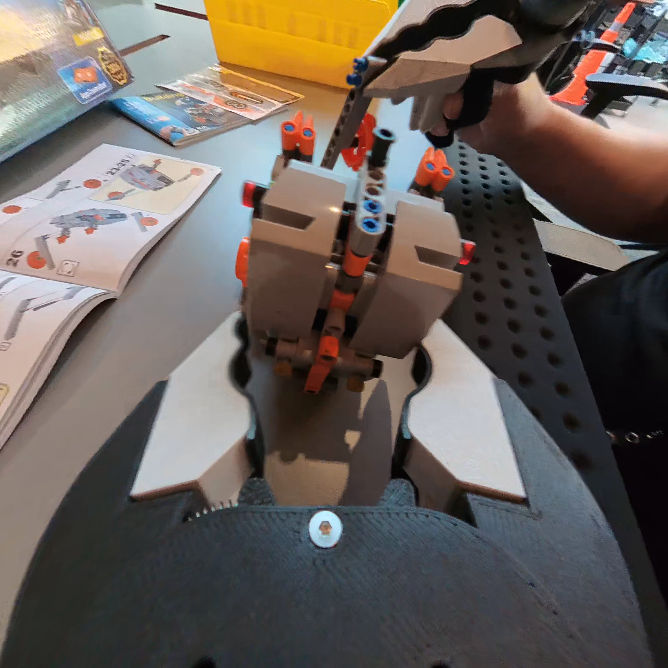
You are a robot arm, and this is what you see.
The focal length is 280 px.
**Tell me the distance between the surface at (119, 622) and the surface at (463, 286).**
231 millimetres

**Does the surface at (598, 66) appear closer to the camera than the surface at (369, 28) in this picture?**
no

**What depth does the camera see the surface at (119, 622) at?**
41 millimetres

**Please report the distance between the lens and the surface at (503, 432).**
71 millimetres

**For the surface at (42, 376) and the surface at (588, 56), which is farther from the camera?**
the surface at (588, 56)

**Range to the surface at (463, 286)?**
215 millimetres

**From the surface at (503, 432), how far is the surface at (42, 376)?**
218 millimetres

